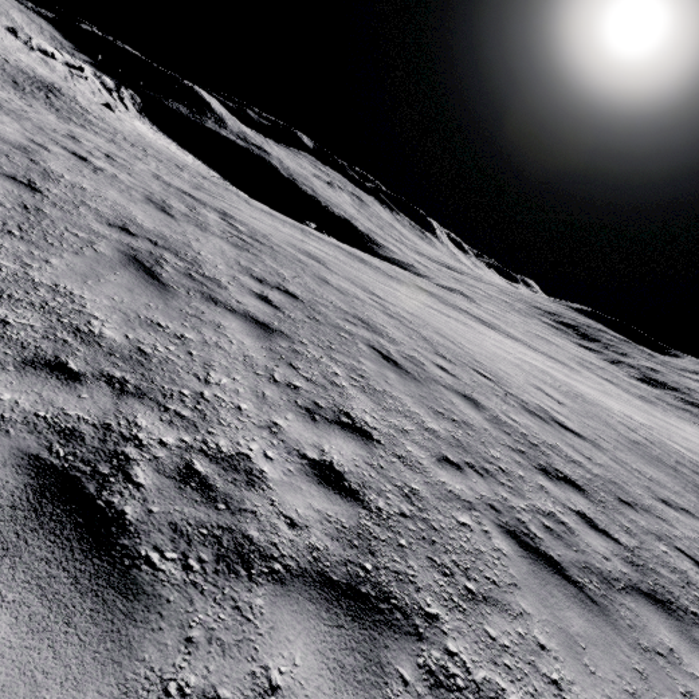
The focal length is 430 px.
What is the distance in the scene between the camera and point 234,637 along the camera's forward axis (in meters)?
2.14

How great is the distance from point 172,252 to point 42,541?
5501mm

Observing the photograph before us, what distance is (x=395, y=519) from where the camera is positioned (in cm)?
365

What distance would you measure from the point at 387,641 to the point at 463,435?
3.98 meters

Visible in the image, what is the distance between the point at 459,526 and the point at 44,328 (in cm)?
407

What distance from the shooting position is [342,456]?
4128mm

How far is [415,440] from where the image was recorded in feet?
17.2

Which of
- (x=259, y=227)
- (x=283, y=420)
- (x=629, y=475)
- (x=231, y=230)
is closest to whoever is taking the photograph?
(x=283, y=420)

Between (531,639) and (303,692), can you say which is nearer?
(303,692)

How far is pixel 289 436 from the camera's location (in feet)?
13.1

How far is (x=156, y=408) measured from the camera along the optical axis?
3.41 m

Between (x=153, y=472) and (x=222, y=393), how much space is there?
4.29 ft

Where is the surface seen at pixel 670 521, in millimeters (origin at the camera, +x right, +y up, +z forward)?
(5681, -3052, 7426)

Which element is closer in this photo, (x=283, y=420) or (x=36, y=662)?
(x=36, y=662)

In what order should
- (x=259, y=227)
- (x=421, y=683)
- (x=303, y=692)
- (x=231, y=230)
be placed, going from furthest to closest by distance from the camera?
(x=259, y=227) → (x=231, y=230) → (x=421, y=683) → (x=303, y=692)

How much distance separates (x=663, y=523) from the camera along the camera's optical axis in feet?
23.3

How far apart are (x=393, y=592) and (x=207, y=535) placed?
1.34 meters

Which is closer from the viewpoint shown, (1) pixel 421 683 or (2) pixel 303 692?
(2) pixel 303 692

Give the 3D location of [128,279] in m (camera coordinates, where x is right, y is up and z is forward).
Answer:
(-2.66, 0.83, 5.22)

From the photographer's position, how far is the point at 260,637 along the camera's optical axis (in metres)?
2.21

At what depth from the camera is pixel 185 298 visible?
18.3ft

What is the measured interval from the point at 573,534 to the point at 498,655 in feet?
9.19

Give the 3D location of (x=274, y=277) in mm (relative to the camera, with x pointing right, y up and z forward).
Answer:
(-1499, 1434, 8680)
